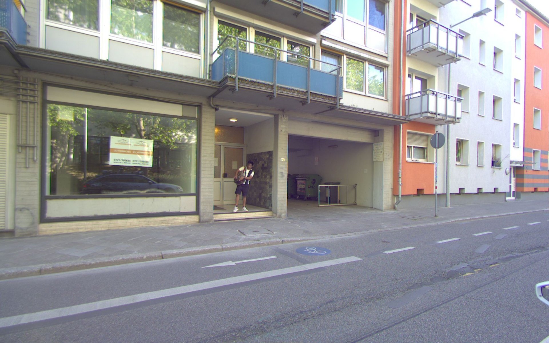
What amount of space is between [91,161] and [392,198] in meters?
18.4

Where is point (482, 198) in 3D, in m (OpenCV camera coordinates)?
(12.07, 1.40, 16.52)

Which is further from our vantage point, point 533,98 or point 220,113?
point 533,98

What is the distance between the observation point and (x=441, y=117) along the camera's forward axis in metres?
12.2

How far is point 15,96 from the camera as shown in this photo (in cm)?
608

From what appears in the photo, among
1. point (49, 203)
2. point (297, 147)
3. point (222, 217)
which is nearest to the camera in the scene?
point (49, 203)

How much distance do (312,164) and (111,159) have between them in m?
11.3

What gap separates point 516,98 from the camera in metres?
18.5

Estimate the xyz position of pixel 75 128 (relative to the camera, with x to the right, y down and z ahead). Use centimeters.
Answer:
(-835, -181, 1170)

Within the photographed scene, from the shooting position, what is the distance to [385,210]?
11462mm

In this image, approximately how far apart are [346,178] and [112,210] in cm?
1041

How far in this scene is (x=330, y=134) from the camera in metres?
11.3

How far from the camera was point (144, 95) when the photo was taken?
7441mm

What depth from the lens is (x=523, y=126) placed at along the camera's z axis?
1892 centimetres

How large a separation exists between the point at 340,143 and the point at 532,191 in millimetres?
16416

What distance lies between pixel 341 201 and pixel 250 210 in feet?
18.3

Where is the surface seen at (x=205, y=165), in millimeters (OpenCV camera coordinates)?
(-2065, -214, 8208)

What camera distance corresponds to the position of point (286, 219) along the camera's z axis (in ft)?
29.9

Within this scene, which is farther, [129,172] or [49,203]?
[129,172]

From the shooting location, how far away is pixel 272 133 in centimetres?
963

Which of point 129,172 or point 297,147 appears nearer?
point 297,147

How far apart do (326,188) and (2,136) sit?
38.8ft

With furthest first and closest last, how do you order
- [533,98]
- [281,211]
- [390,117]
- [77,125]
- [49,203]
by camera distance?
1. [533,98]
2. [77,125]
3. [390,117]
4. [281,211]
5. [49,203]
